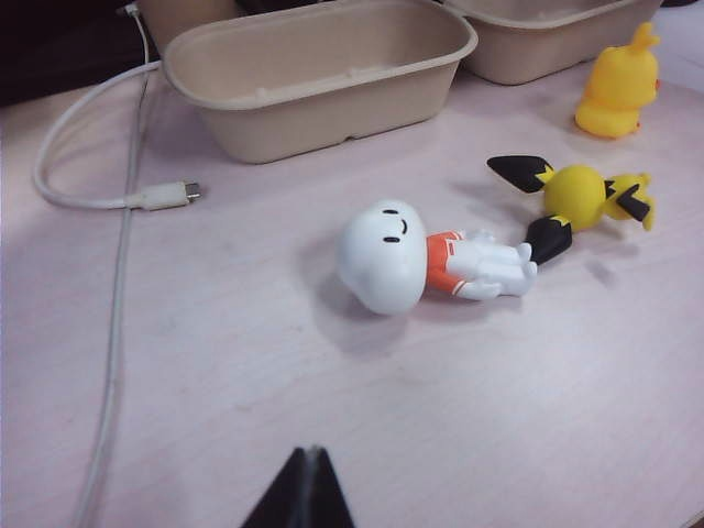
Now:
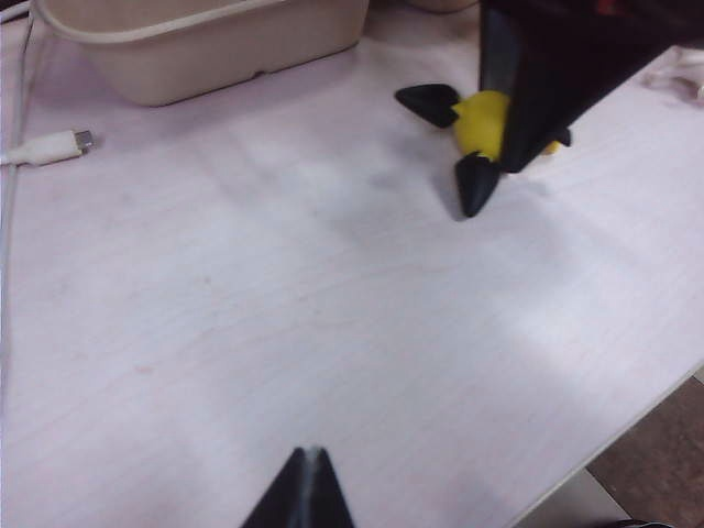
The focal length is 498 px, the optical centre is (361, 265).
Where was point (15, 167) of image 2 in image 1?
[129, 211]
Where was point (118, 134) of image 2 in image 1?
[221, 187]
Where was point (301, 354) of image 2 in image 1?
[387, 408]
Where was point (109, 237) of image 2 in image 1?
[212, 281]
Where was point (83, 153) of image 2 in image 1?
[190, 202]
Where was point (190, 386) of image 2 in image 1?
[284, 429]
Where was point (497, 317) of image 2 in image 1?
[577, 389]
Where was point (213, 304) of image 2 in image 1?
[305, 352]
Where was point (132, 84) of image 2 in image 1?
[239, 144]
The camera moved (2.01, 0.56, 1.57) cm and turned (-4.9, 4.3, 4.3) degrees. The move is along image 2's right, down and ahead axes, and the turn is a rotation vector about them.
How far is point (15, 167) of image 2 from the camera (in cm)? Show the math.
In image 1: (129, 211)
Lens distortion: small
Without the rotation = (129, 211) rotated by (4.9, -4.3, -4.3) degrees = (73, 184)
Parallax in x = 73 - 15 = 58 px
Pixels from centre = 73 - 361 = -288 px
Depth = (focal length * move right - pixels from centre * move ahead) / parallax = (498 * 2.01 - (-288) * 1.57) / 58 = (1000.98 - (-452.16)) / 58 = 1453.14 / 58 = 25.1 cm
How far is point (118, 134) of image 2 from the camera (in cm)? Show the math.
In image 1: (221, 187)
Lens distortion: small
Without the rotation = (221, 187) rotated by (4.9, -4.3, -4.3) degrees = (170, 153)
Parallax in x = 170 - 118 = 52 px
Pixels from centre = 170 - 361 = -191 px
Depth = (focal length * move right - pixels from centre * move ahead) / parallax = (498 * 2.01 - (-191) * 1.57) / 52 = (1000.98 - (-299.87)) / 52 = 1300.85 / 52 = 25.0 cm
